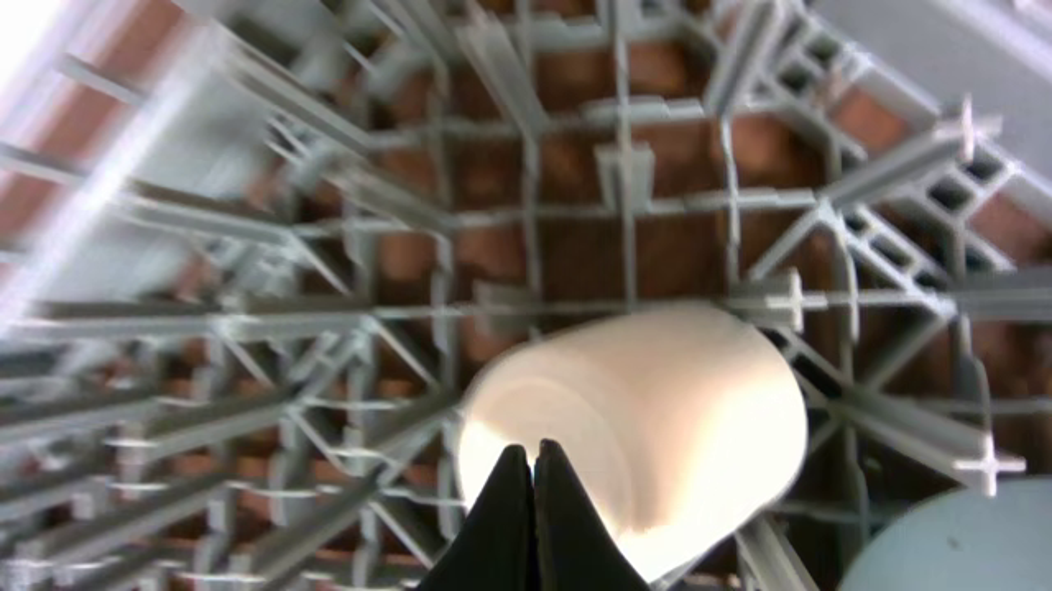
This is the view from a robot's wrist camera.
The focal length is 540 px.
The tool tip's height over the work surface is 12 cm.
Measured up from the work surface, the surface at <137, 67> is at 6 cm.
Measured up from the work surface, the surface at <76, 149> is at 6 cm.
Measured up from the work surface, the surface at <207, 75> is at 5 cm.
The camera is 21 cm above the work surface.
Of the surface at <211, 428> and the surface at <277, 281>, the surface at <211, 428> is higher.
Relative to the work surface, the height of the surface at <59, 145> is 6 cm.
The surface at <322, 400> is 0 cm above the work surface.
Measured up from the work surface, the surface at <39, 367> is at 2 cm.
